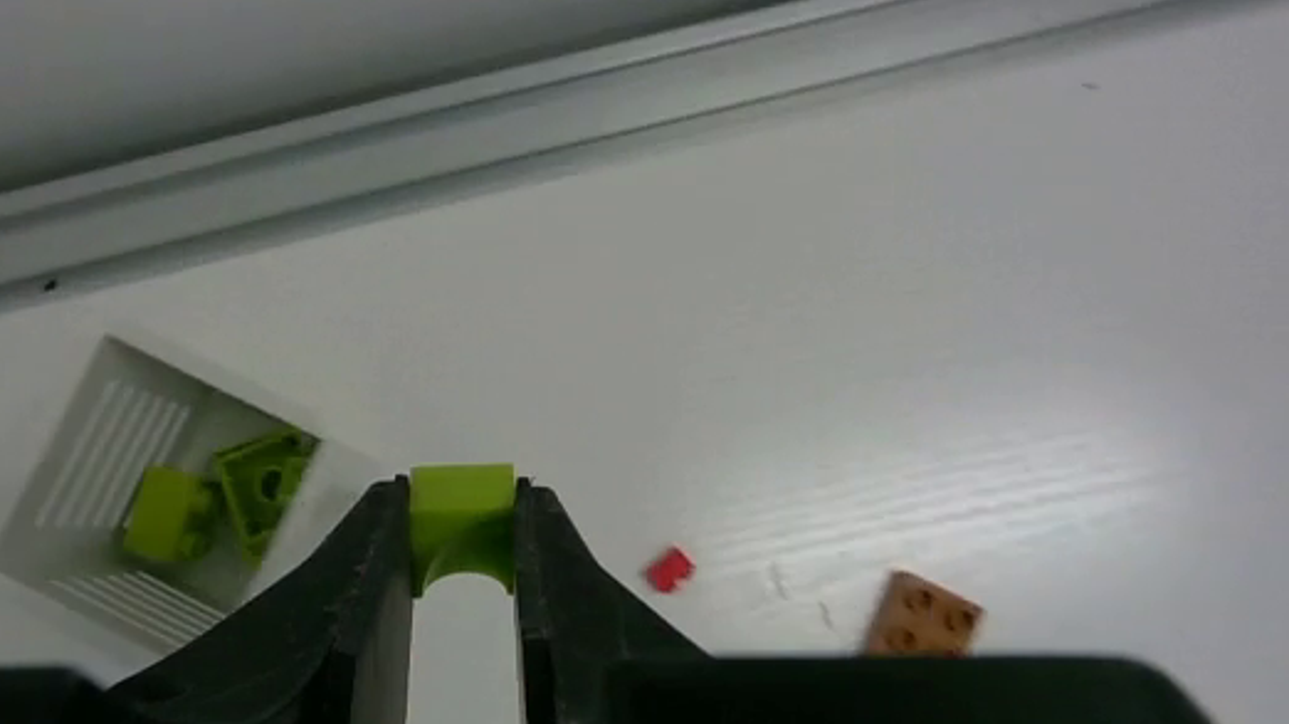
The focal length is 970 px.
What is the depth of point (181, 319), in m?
0.393
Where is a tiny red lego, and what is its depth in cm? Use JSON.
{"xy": [672, 572], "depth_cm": 36.5}
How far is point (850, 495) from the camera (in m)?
0.372
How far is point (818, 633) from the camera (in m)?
0.364
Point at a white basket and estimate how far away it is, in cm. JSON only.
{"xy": [80, 460], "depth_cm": 30.1}
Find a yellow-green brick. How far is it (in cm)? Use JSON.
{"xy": [463, 507], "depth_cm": 13.8}
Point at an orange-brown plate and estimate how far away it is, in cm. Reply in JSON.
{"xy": [922, 614], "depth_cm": 35.7}
